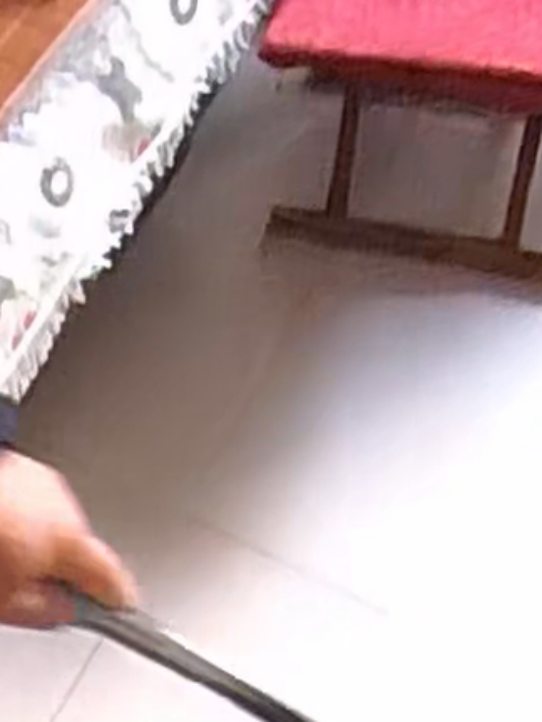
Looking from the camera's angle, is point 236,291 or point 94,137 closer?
point 94,137

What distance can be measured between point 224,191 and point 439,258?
25.0 cm

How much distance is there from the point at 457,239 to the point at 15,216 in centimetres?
58.6

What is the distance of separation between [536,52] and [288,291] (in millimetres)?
405

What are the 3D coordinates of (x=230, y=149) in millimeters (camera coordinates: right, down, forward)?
(-47, -236, 1403)

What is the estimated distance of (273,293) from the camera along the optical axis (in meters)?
1.437

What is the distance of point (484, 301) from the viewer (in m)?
1.380

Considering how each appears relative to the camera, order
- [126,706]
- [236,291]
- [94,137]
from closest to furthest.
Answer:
[94,137]
[126,706]
[236,291]

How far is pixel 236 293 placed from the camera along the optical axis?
144.9 centimetres

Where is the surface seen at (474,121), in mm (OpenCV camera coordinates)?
(208, -248, 1332)

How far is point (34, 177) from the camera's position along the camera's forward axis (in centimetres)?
94.3

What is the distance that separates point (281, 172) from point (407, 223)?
0.149m

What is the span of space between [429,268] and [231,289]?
22.5 cm

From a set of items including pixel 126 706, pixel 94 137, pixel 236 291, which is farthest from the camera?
pixel 236 291

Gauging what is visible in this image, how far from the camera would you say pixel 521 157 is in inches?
52.26

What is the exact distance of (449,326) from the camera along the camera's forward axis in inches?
54.52

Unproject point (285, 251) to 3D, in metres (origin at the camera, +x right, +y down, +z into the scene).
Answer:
(0.015, -0.124, 1.427)

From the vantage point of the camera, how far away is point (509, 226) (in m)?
1.362

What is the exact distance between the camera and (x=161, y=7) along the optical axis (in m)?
1.021

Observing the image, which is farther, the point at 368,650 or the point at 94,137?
the point at 368,650

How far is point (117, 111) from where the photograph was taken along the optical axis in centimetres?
99.2

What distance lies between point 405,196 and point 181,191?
253mm
